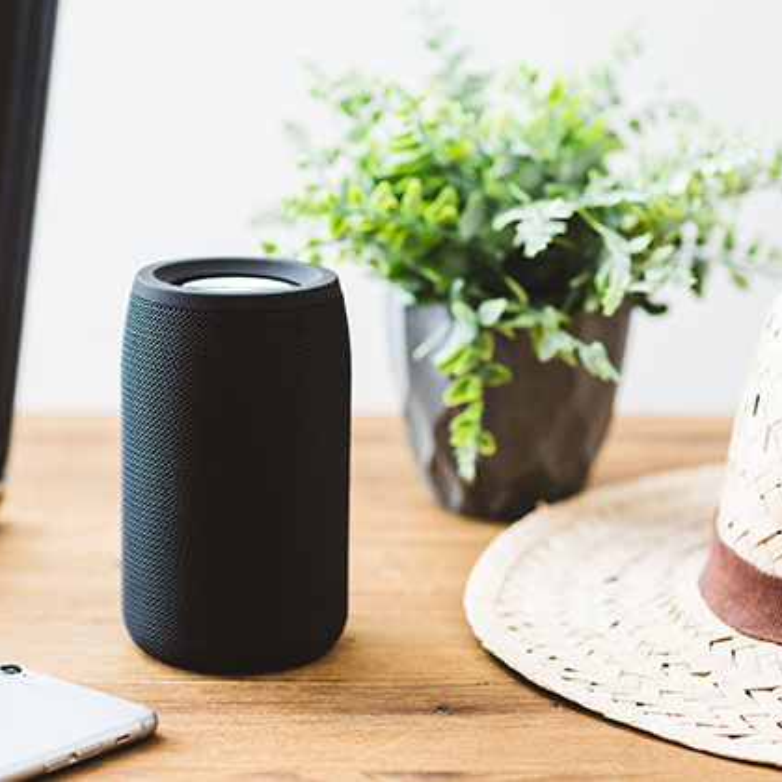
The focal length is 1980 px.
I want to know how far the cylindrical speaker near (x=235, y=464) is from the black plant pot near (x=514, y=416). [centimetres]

Approx. 23.1 centimetres.

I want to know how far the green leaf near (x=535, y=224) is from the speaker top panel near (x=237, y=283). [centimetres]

Approx. 15.9 centimetres.

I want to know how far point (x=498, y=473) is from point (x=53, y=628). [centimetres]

Approx. 24.9 centimetres.

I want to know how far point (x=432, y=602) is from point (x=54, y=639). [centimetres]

Approx. 17.4 centimetres.

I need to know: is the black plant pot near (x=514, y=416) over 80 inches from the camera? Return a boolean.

False

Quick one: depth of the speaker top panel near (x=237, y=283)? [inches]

Approx. 31.7 inches.

